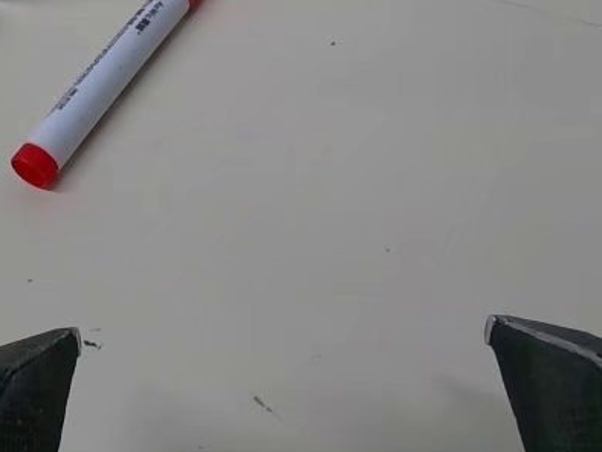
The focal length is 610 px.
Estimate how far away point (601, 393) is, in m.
0.073
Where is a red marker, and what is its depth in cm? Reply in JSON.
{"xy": [113, 64], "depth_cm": 19.8}
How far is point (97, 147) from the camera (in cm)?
19.3
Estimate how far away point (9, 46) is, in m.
0.222
